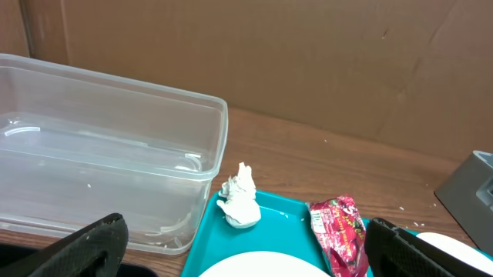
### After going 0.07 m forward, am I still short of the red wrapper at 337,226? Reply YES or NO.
YES

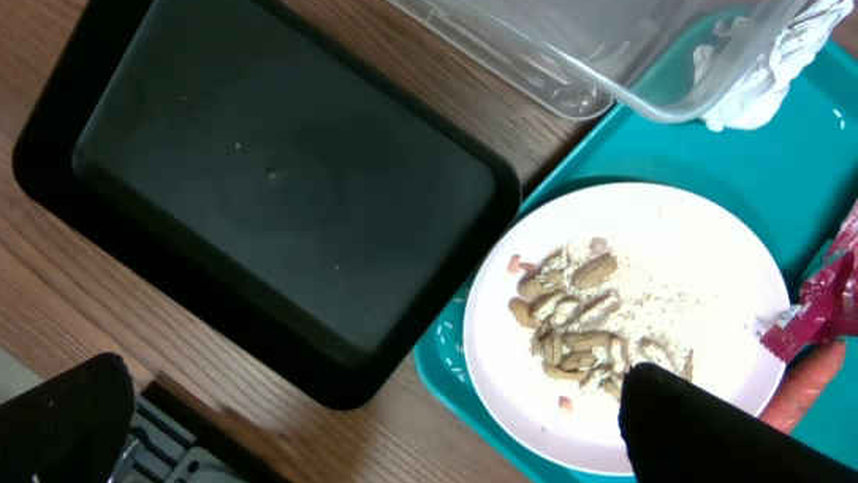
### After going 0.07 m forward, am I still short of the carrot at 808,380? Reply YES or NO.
YES

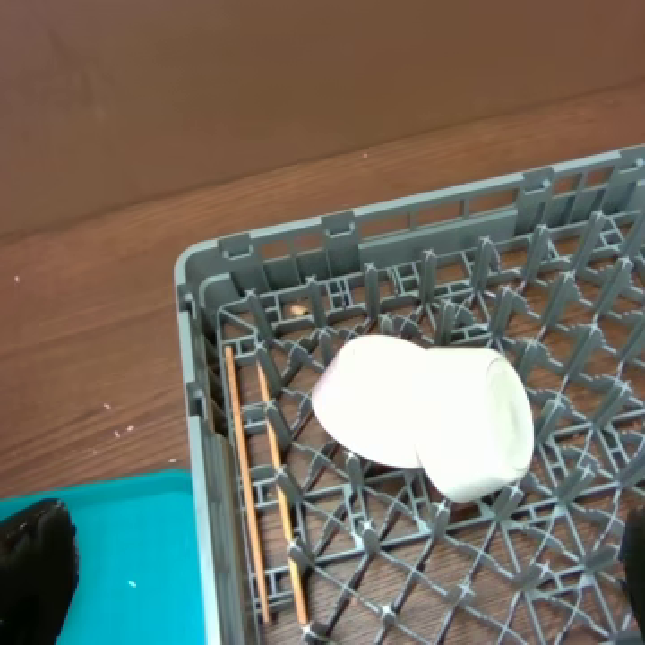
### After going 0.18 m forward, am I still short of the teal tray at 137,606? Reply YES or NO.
YES

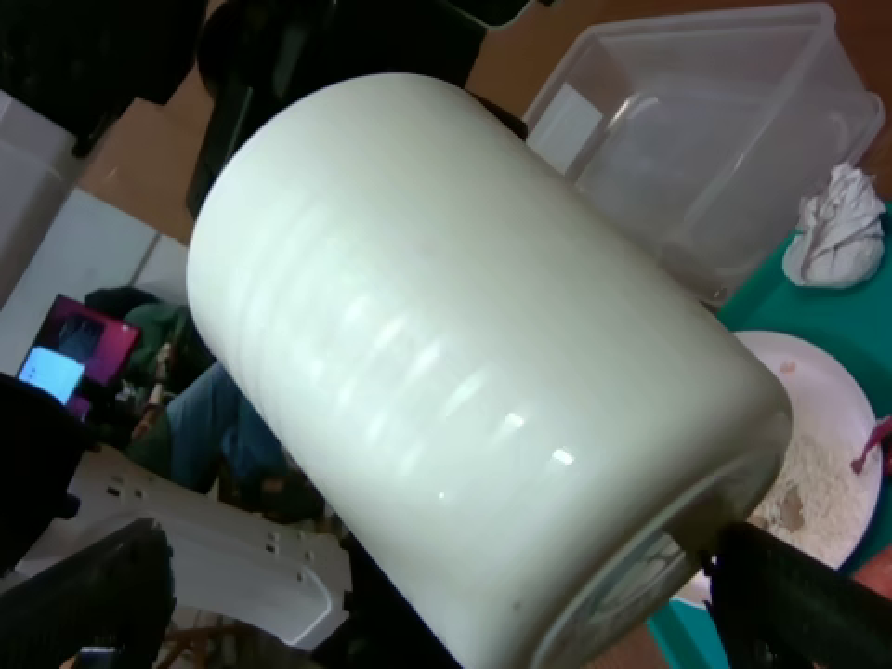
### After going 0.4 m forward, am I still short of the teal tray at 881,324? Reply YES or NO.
NO

